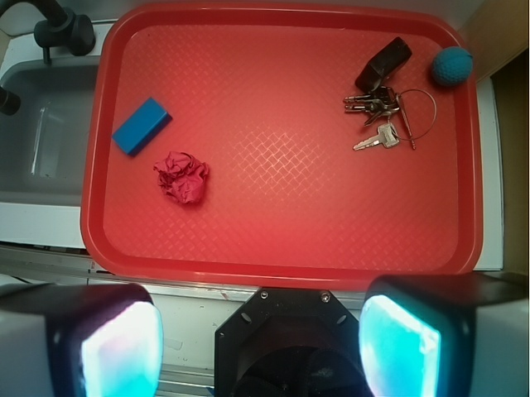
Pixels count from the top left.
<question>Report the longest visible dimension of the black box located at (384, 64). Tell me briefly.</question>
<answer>Looks like 6.0cm.</answer>
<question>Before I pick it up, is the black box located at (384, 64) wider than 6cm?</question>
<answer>no</answer>
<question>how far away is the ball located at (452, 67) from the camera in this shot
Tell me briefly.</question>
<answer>The depth is 26.2cm.</answer>
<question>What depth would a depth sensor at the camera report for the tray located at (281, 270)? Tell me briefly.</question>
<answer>It's 27.3cm away.</answer>
